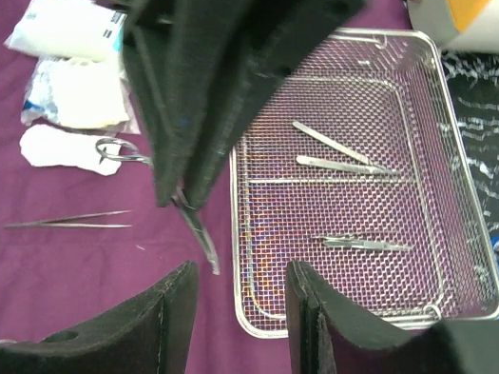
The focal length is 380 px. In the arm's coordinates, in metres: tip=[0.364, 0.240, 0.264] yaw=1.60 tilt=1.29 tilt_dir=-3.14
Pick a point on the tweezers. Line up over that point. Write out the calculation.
Tweezers: pixel (61, 222)
Spot straight below the gripper: (230, 338)
Offset right in the image: about -0.184 m
Offset up in the image: about 0.119 m
Image right, in the arm's axes = (cos(yaw), sin(yaw)) = (cos(1.60), sin(1.60)) = (-0.029, 1.000)
Image up, in the arm's axes = (-sin(yaw), cos(yaw)) = (-1.000, -0.029)
Move = offset right * image right + offset up * image up = -0.184 * (-0.029, 1.000) + 0.119 * (-1.000, -0.029) = (-0.114, -0.187) m
Goal = tip + move = (0.364, 0.240) + (-0.114, -0.187) = (0.250, 0.053) m
Length of the move = sqrt((-0.114)^2 + (-0.187)^2) = 0.219 m
Lined up already (within 0.02 m)? 0.219 >= 0.02, so no
